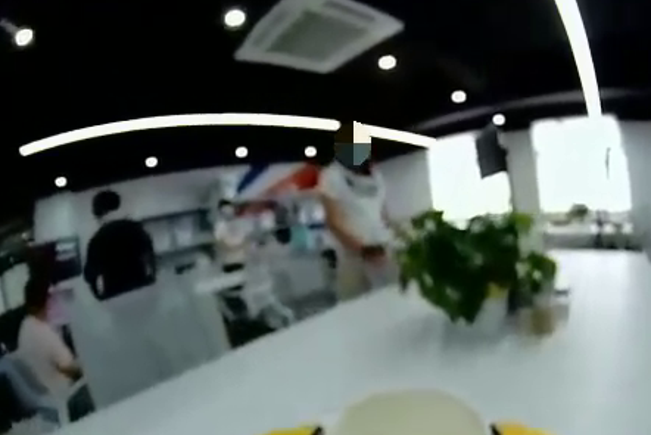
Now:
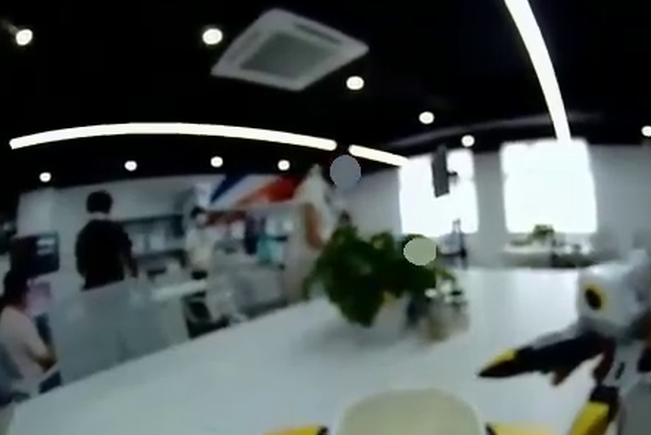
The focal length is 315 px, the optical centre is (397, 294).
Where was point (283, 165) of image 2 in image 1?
[310, 152]
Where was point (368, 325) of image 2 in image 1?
[472, 320]
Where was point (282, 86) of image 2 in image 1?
[309, 68]
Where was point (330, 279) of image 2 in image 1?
[424, 271]
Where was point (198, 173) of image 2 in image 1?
[222, 164]
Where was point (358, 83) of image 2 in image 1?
[390, 62]
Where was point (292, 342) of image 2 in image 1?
[375, 344]
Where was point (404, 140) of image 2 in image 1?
[434, 121]
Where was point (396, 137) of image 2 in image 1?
[427, 118]
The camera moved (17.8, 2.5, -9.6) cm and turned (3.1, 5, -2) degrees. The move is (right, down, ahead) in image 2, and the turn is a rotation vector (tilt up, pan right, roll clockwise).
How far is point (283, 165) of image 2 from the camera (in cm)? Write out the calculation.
Match in image 1: (310, 152)
Lens distortion: too large to triangulate
Depth by eye ≈ 555.4 cm
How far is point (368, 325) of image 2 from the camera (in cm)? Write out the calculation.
Match in image 1: (472, 320)
Lens distortion: small
Without the rotation = (472, 320) rotated by (-3.1, -5, 2) degrees = (443, 339)
Parallax in x = 443 - 368 = 75 px
Pixels from centre = 443 - 397 = 46 px
Depth = (focal length * move right - pixels from centre * move ahead) / parallax = (315 * 17.8 - 46 * (-9.6)) / 75 = (5607 - (-441.6)) / 75 = 6048.6 / 75 = 80.6 cm
